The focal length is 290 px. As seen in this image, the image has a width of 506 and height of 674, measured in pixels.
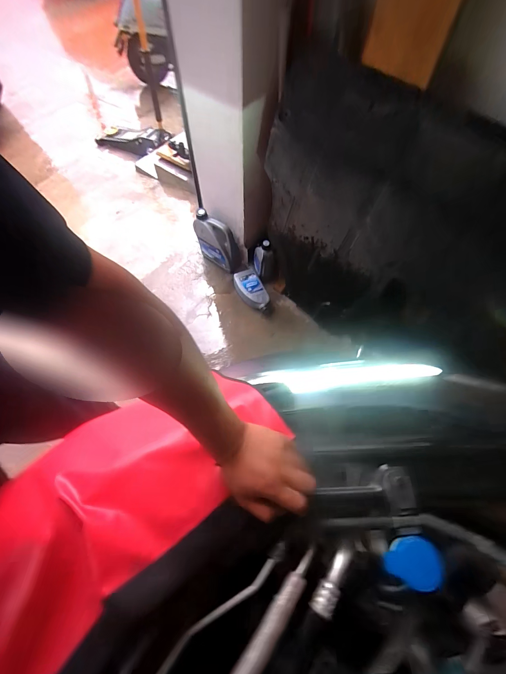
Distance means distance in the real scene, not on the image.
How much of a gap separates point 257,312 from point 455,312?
80.0 centimetres

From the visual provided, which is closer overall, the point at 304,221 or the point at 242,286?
the point at 304,221

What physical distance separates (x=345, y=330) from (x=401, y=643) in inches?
40.37

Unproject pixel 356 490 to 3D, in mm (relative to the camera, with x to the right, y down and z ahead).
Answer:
(138, 205, 387)

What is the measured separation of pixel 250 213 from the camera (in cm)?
123.5

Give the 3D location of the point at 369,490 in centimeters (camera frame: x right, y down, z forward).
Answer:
(15.3, 20.3, 38.2)

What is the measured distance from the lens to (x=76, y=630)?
34.4cm

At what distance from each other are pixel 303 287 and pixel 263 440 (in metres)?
1.022

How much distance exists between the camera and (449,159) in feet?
2.492

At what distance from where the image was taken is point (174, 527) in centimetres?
37.6

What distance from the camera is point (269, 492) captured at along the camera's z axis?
0.351m

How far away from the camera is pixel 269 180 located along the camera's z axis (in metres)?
1.063

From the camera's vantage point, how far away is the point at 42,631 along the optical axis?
1.118 feet

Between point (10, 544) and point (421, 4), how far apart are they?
1.300m

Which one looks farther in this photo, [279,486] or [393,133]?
[393,133]

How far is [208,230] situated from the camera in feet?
4.471

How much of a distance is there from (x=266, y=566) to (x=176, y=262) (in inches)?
58.02

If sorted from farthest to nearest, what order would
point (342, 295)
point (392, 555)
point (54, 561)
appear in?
point (342, 295), point (54, 561), point (392, 555)

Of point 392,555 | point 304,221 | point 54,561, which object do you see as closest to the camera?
point 392,555

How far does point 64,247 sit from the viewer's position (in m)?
0.236

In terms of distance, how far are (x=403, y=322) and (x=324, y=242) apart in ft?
1.439

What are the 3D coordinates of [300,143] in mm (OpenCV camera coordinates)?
(152, -624, 932)

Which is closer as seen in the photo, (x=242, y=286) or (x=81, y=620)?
(x=81, y=620)
